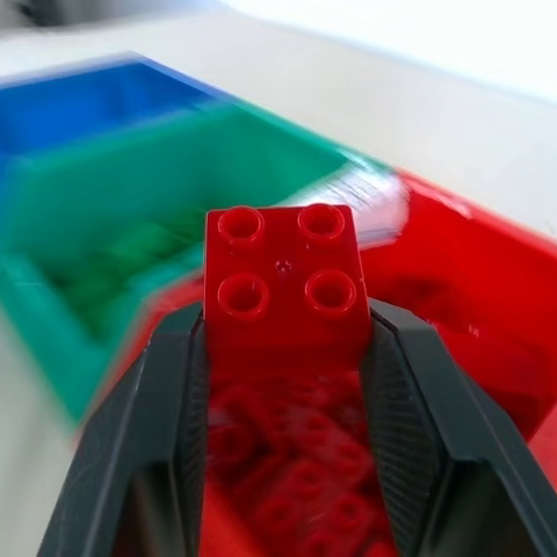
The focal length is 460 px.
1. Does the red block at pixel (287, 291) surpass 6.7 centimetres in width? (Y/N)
N.
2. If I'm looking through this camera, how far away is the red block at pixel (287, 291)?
3 inches.
